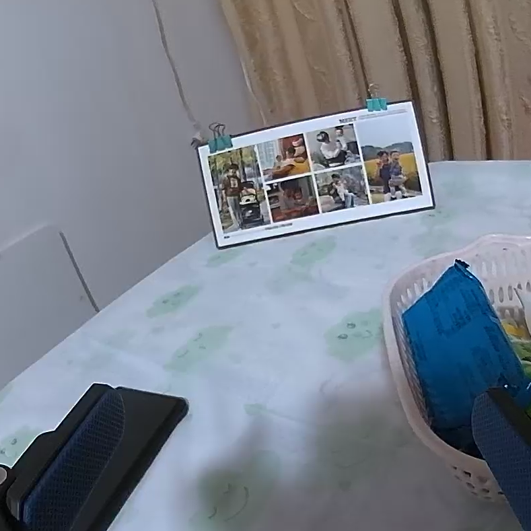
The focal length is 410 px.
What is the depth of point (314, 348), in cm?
30.9
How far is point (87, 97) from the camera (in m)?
0.820
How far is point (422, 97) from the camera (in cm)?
91.5
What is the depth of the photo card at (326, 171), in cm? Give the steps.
True span ≈ 28.6 cm
Edge pixels: (206, 196), (422, 153)
Span in pixels = √((422 - 206)² + (196 - 153)²) = 220 px
Depth = focal length × true span / span in pixels = 410 × 28.6 / 220 = 53.3 cm
